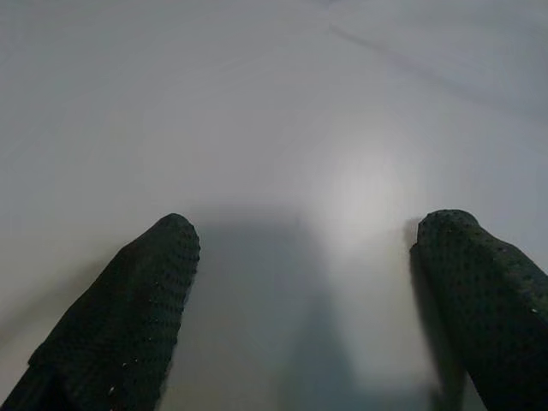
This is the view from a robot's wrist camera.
**Question:** In three-dimensional space, how far apart are the spot at pixel (318,257) and the spot at pixel (493,304)?
A) 7.4 centimetres
B) 4.6 centimetres
**Answer:** B

**Question:** In three-dimensional space, how far apart are the spot at pixel (380,194) and the spot at pixel (322,156)?
A) 6.6 centimetres
B) 4.0 centimetres
C) 2.4 centimetres
**Answer:** C

**Question:** In three-dimensional space, how far apart are the spot at pixel (467,285) and the spot at pixel (340,50)?
A) 44.8 centimetres
B) 12.0 centimetres
C) 6.2 centimetres
D) 23.2 centimetres
**Answer:** B

**Question:** I want to know how far the spot at pixel (380,194) is from the camera.
A) 11.0 centimetres
B) 5.7 centimetres
C) 1.5 centimetres
D) 2.9 centimetres
**Answer:** A

**Question:** Depth comparison between the spot at pixel (318,257) and the spot at pixel (340,50): which is farther?
A) the spot at pixel (318,257)
B) the spot at pixel (340,50)
**Answer:** B

**Question:** How far from the camera would you say the spot at pixel (386,62) is?
A) 14.8 centimetres
B) 30.3 centimetres
**Answer:** A

**Question:** What is the depth value of the spot at pixel (493,304)?
A) 3.5 centimetres
B) 1.9 centimetres
C) 6.4 centimetres
**Answer:** C

**Question:** Is the spot at pixel (467,285) nearer than 4 centimetres to the camera or not?
A) No
B) Yes
**Answer:** A

